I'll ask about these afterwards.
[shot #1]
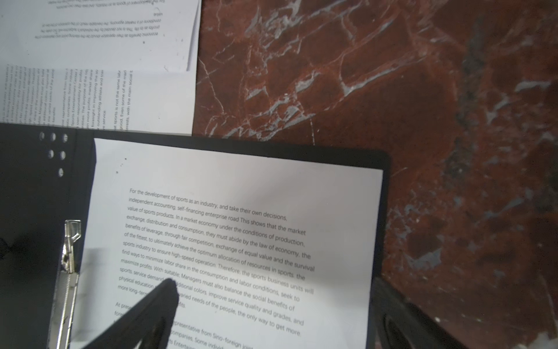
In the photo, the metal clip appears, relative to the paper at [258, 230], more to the left.
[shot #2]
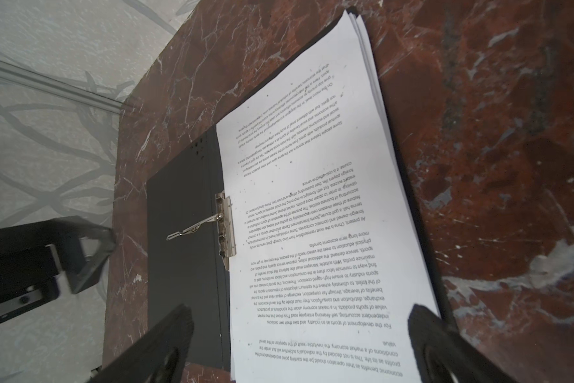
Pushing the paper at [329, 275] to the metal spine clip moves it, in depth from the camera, farther
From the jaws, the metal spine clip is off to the left as seen in the photo.
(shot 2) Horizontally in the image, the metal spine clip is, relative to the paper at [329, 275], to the left.
